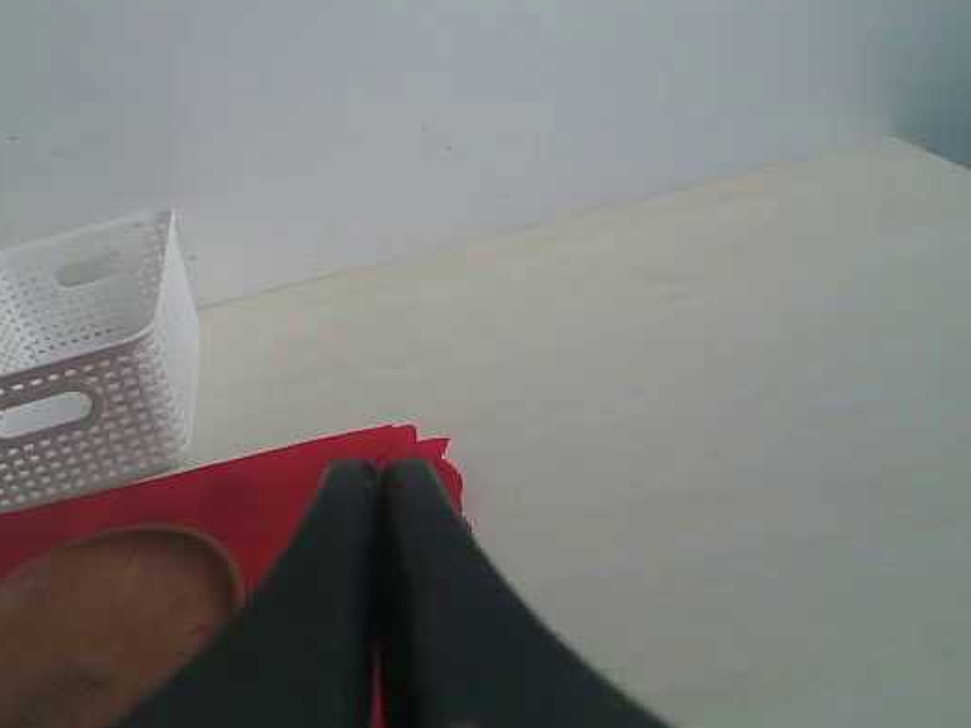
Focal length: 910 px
forward reach from the fingertips to the white basket seen at (x=49, y=385)	32.9 cm
the red cloth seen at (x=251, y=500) horizontal side vs hand	left
the white basket seen at (x=49, y=385) side-to-side offset from the fingertips	16.6 cm to the left
the red cloth distance to camera	45.5 cm
